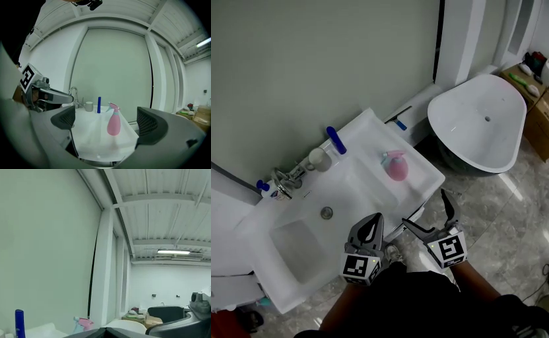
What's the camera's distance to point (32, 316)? Roughly 0.40 meters.
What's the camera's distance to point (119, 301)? Roughly 1.89 meters.
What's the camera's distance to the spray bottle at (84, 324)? Roughly 0.23 meters.
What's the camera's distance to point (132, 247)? Roughly 3.27 meters.
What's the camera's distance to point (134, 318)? Roughly 1.46 meters.
